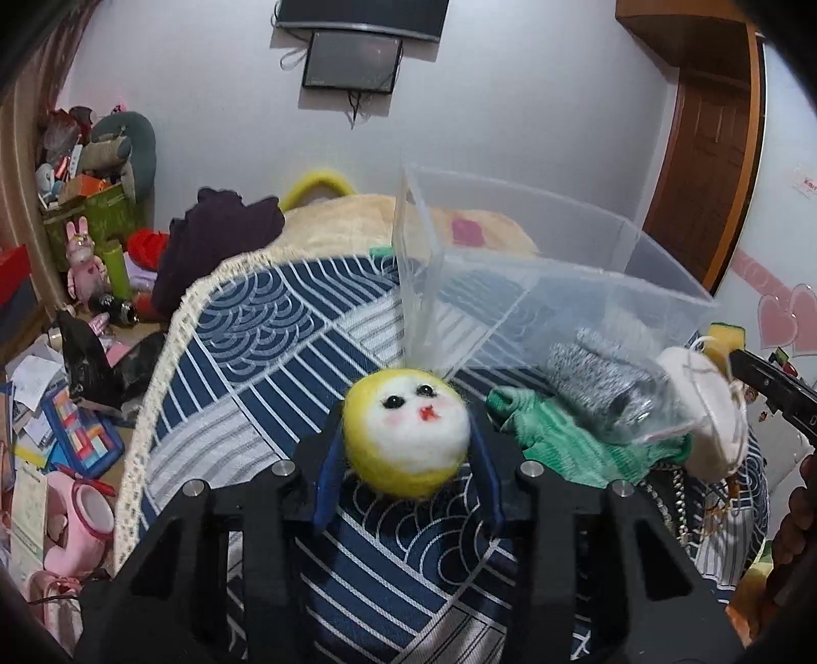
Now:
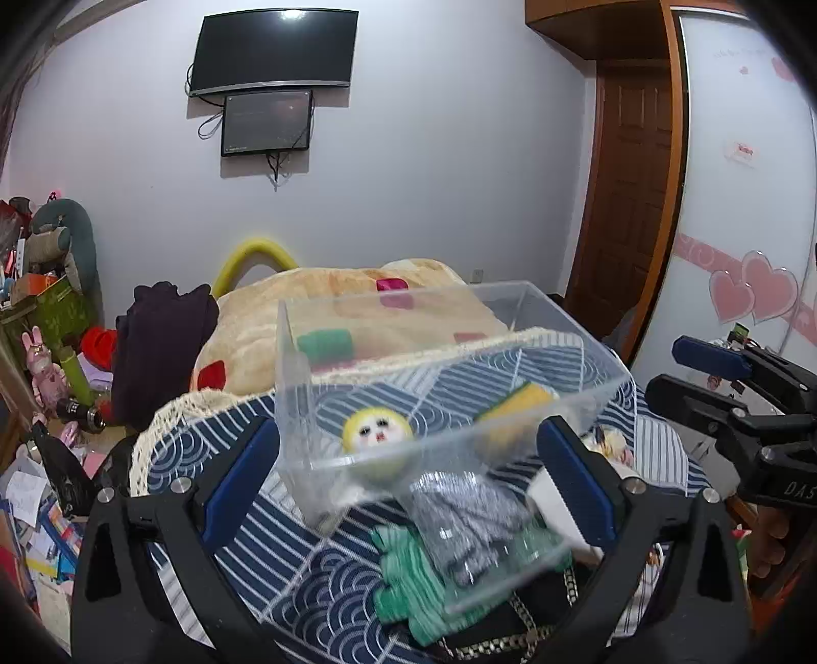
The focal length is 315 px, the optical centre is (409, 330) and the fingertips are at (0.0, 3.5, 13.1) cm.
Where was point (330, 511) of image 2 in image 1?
[435, 369]
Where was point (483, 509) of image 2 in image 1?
[631, 360]
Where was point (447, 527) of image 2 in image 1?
[601, 368]
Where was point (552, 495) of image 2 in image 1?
[681, 369]
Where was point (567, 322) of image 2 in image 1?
[660, 255]
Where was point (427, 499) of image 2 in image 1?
[567, 346]
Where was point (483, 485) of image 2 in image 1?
[621, 344]
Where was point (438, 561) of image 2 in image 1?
[596, 404]
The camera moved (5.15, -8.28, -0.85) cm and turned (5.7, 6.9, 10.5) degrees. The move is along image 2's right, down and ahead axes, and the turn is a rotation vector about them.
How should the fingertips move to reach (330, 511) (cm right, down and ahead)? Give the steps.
Match in image 1: (435, 369)
Lens distortion: too large to triangulate
Depth ≈ 17.7 cm
Right of the camera ≈ -5.2 cm
Down from the camera ≈ 11.9 cm
From the fingertips = (right, down, depth) - fingertips = (-5.2, 11.9, 17.7) - (0.0, 3.5, 13.1) = (-5.2, 8.4, 4.6) cm
If I closed now, would that point be between the fingertips? no
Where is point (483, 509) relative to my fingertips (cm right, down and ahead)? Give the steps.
Match in image 1: (631, 360)
Lens distortion: too large to triangulate
Depth ≈ 13.9 cm
Right of the camera ≈ 3.8 cm
Down from the camera ≈ 9.2 cm
From the fingertips = (right, down, depth) - fingertips = (3.8, 9.2, 13.9) - (0.0, 3.5, 13.1) = (3.8, 5.7, 0.8) cm
If I closed now, would that point be between the fingertips? no
